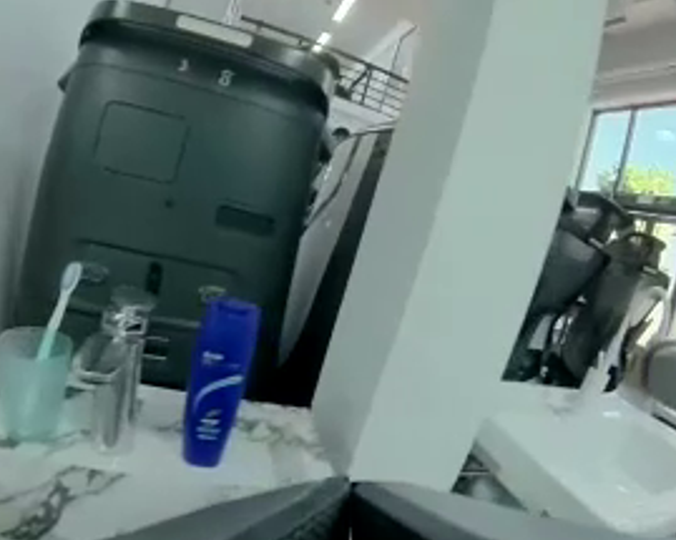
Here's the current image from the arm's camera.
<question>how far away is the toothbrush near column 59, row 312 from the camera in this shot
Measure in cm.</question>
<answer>34.7</answer>
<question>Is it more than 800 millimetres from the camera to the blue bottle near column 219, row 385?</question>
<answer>no</answer>
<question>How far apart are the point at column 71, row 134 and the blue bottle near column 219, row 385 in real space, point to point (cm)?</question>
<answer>57.4</answer>
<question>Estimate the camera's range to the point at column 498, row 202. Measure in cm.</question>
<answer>48.7</answer>
